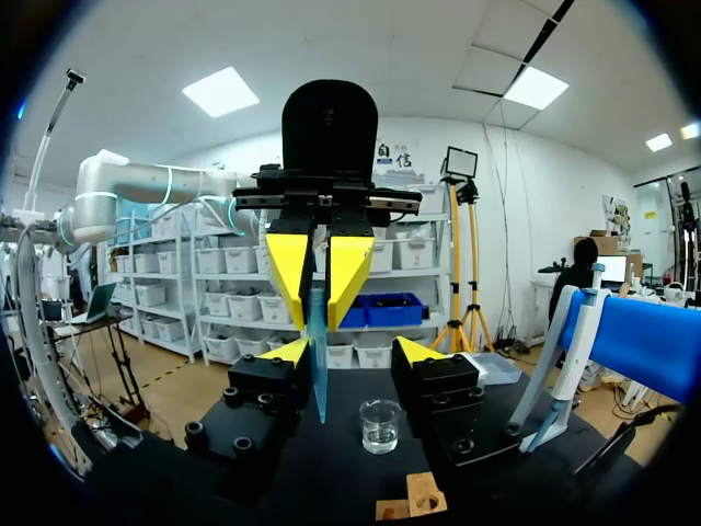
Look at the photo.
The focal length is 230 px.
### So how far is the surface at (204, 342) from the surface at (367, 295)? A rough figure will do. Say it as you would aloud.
one hundred seventy-eight centimetres

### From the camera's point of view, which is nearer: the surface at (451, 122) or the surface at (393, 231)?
the surface at (393, 231)

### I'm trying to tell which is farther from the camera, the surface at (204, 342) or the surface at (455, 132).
the surface at (455, 132)

